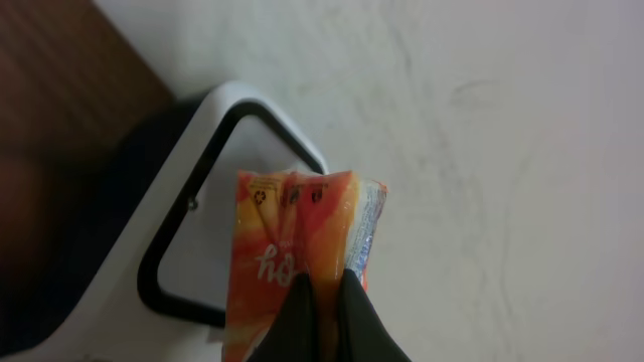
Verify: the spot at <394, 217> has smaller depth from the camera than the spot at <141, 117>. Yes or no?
No.

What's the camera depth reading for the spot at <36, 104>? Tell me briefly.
14.3 cm or so.

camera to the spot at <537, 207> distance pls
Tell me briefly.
Approximately 20.5 cm.

